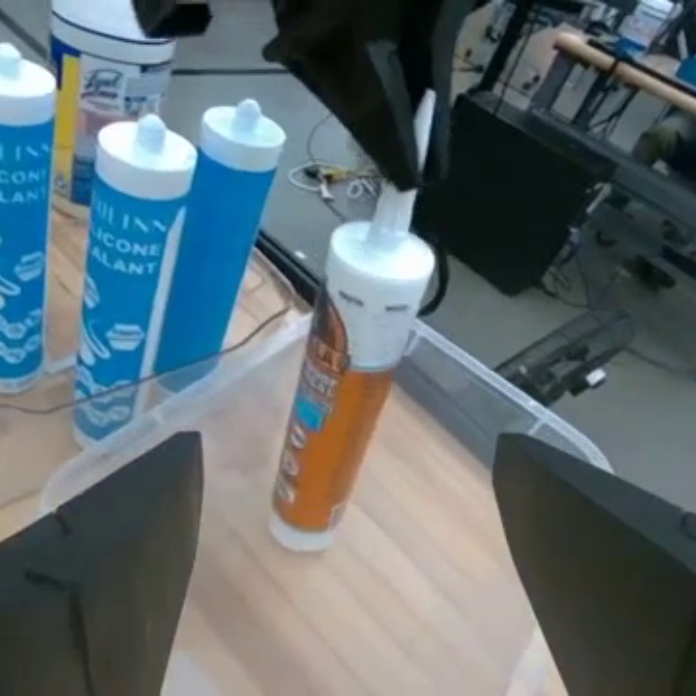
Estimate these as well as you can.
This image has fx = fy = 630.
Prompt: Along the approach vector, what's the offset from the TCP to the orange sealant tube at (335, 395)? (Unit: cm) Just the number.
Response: 18.9

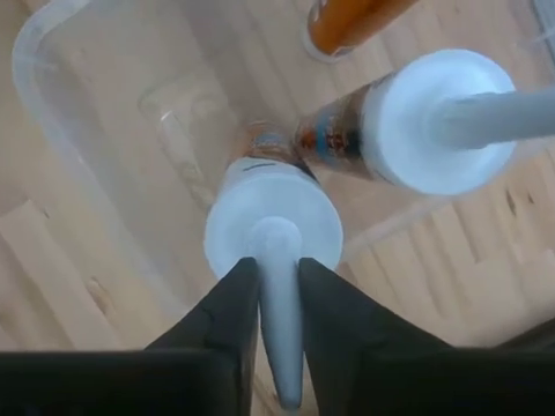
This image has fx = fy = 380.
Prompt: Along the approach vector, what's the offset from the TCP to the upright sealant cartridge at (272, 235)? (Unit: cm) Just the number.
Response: 0.7

